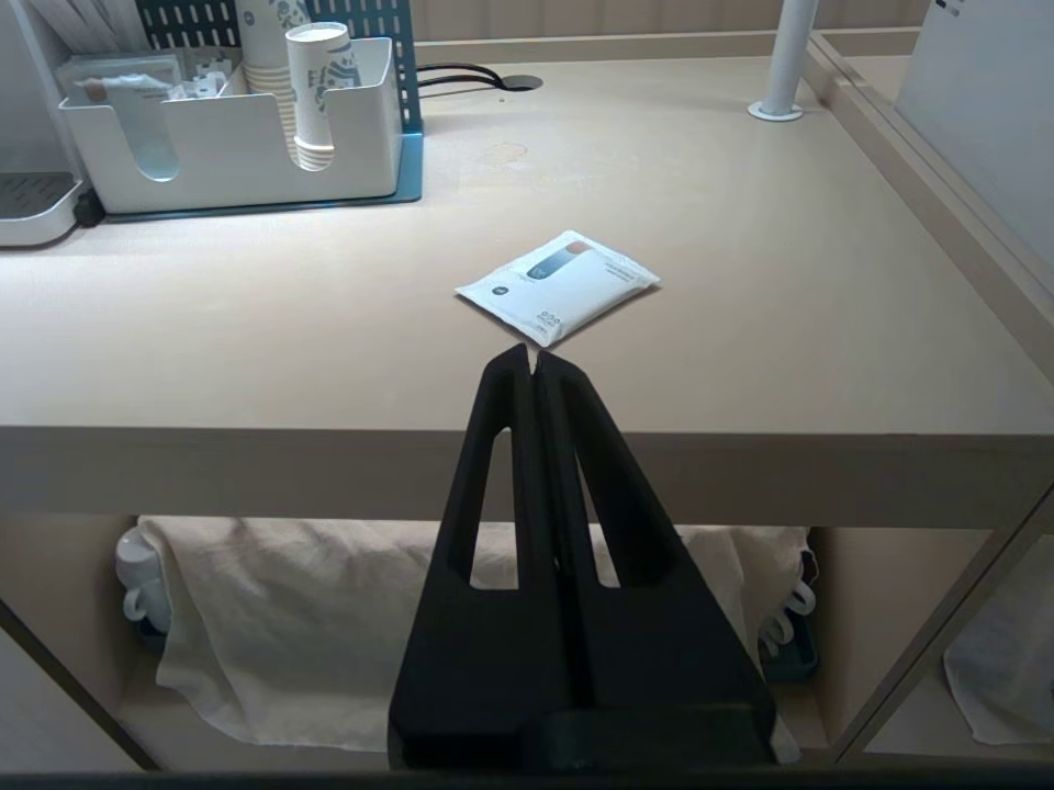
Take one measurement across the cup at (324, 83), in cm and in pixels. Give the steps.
True size ≈ 5.5 cm
Edge pixels: (293, 87), (359, 79)
Size in the image = √((359 - 293)² + (87 - 79)²) = 66 px
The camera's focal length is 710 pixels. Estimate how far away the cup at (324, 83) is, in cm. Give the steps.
Distance from the camera = focal length · true size / size in the image = 710 · 5.5 / 66 = 59.2 cm
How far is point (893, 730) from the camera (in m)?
0.764
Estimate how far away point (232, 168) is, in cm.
63.4
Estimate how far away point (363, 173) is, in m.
0.642
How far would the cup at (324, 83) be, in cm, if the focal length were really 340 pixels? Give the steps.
Distance from the camera = focal length · true size / size in the image = 340 · 5.5 / 66 = 28.3 cm
